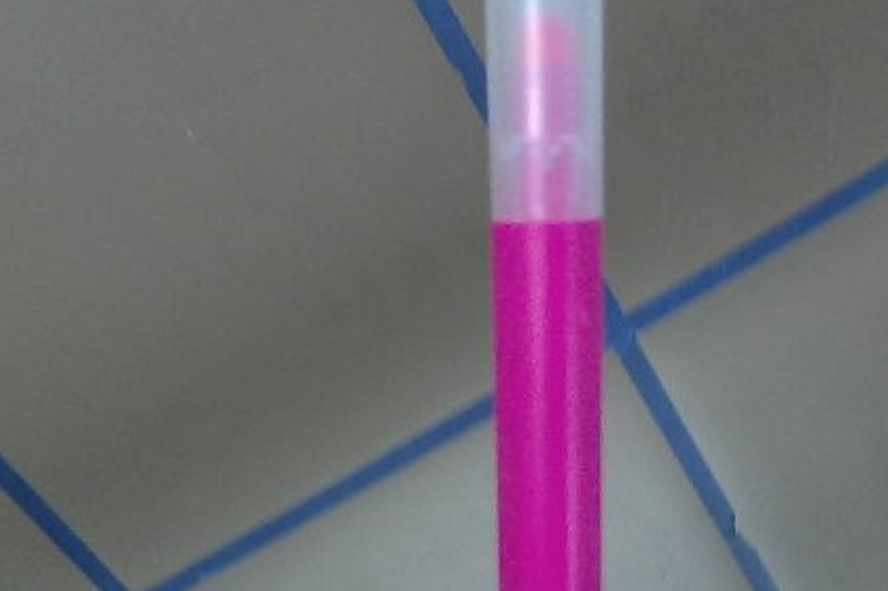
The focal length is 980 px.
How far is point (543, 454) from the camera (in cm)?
14.0
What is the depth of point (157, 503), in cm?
40.2
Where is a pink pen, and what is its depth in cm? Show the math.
Location: (545, 39)
Endpoints: (497, 402), (599, 402)
Size in pixels = 599 − 497 = 102 px
Actual size ≈ 1.5 cm
Distance from the camera = focal length × actual size / size in pixels = 980 × 1.5 / 102 = 14.4 cm
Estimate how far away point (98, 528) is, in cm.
40.4
